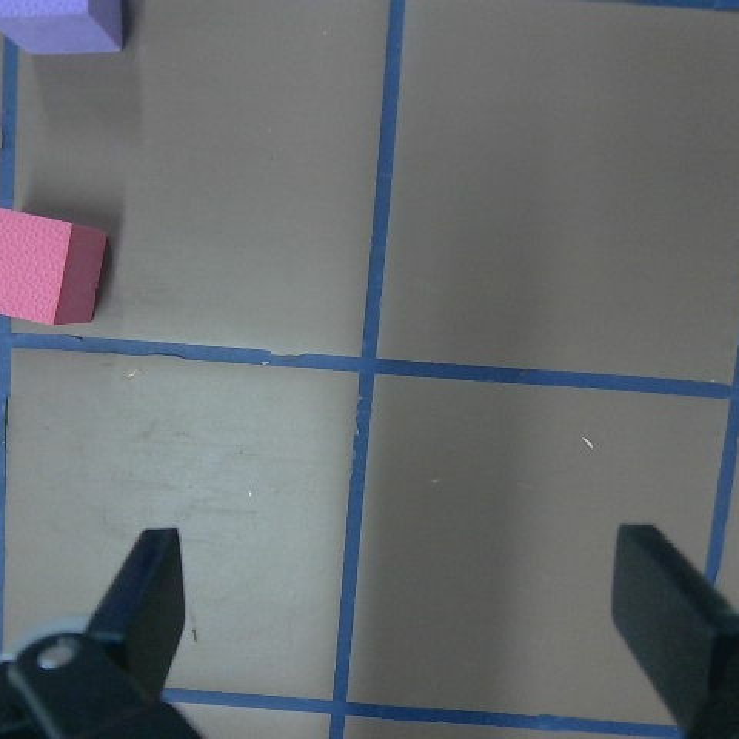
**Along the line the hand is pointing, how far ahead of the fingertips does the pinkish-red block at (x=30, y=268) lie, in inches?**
About 10.1 inches along the axis.

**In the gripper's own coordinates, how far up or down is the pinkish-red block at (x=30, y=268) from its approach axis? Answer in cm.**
Go 4.2 centimetres up.

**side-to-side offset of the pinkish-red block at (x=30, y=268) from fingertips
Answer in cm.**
From here, 19.5 centimetres left.

